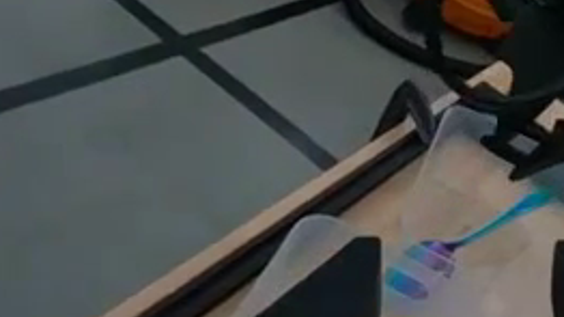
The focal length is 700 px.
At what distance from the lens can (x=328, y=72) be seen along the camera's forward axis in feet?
7.606

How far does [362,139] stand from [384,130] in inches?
55.69

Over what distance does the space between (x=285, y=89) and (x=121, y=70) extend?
47.4 cm

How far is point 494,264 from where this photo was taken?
588 mm

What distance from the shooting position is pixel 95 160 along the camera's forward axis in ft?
5.770

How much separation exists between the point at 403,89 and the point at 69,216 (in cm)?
108.9

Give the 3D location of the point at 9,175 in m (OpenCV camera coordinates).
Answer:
(-0.583, 0.037, 1.660)

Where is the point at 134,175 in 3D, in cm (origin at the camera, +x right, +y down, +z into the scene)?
(-34.0, 4.1, 175.5)

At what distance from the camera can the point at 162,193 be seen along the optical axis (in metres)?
1.735

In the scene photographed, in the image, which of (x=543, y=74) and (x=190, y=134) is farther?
(x=190, y=134)

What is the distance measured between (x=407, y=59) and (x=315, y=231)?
83.67 inches

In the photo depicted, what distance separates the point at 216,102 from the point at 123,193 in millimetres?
449

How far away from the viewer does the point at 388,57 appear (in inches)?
98.40

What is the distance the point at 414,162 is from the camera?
2.160ft

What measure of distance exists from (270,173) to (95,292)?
57.1 centimetres

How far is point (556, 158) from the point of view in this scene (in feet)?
1.461

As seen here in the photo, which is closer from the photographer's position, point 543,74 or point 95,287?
point 543,74

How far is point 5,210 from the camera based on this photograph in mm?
1586

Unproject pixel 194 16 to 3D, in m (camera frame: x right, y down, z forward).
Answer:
(-0.270, -0.459, 2.340)

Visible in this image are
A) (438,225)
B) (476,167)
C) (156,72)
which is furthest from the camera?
(156,72)

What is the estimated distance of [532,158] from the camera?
464 mm

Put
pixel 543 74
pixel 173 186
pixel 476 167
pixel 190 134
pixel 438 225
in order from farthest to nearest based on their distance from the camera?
pixel 190 134 → pixel 173 186 → pixel 476 167 → pixel 438 225 → pixel 543 74

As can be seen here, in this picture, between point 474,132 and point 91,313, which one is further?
point 91,313
